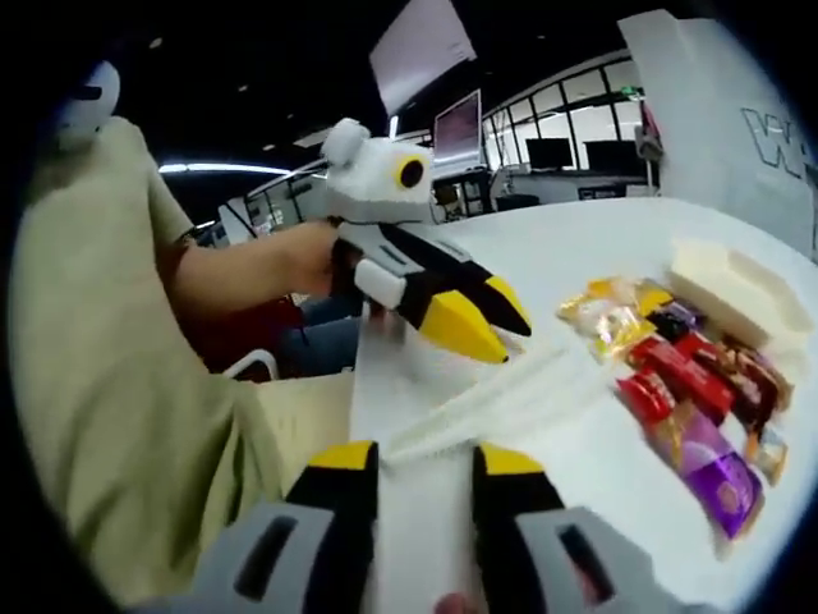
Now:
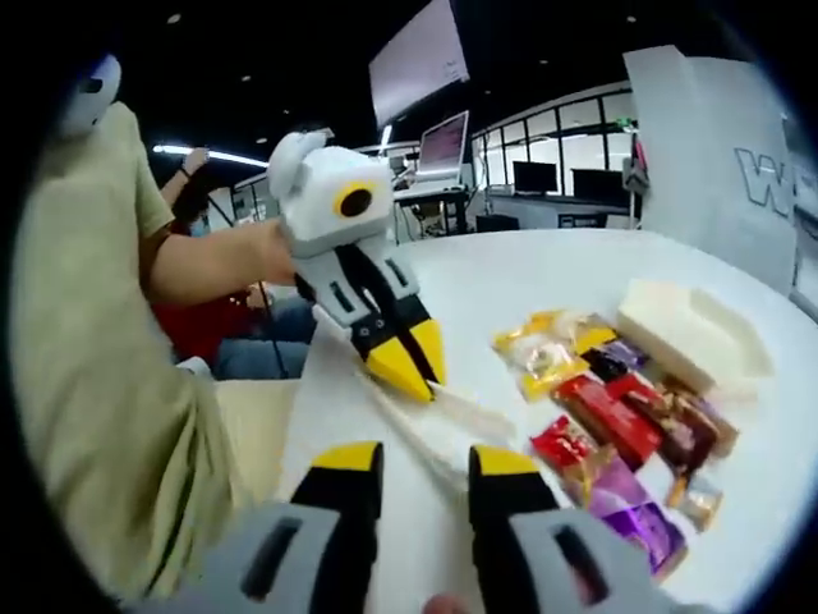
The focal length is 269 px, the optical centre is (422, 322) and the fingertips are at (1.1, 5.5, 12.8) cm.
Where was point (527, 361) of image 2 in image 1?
[596, 326]
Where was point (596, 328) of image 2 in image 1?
[652, 291]
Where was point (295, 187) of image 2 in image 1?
[350, 160]
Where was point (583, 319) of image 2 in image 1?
[639, 282]
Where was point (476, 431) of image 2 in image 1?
[556, 395]
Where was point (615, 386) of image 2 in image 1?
[683, 346]
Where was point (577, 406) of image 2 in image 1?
[652, 365]
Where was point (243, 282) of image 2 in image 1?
[277, 288]
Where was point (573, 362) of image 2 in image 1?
[640, 324]
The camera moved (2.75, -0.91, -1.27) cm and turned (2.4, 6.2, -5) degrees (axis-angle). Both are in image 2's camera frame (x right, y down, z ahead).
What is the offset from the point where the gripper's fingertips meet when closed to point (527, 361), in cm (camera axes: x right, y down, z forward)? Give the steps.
In image 1: (596, 326)
Lens distortion: too large to triangulate
Estimated depth ≈ 18.6 cm
Right of the camera ≈ 7.7 cm
Down from the camera ≈ 2.9 cm
Offset = (right, down, depth) − fingertips = (7.7, 2.9, 18.6) − (1.1, 5.5, 12.8) = (6.6, -2.6, 5.8) cm
Between the fingers? no
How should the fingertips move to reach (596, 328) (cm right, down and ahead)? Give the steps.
In image 1: (652, 291)
Lens distortion: too large to triangulate
Estimated depth ≈ 20.1 cm
Right of the camera ≈ 15.2 cm
Down from the camera ≈ 0.5 cm
Offset = (right, down, depth) − fingertips = (15.2, 0.5, 20.1) − (1.1, 5.5, 12.8) = (14.1, -5.0, 7.3) cm
Between the fingers? no
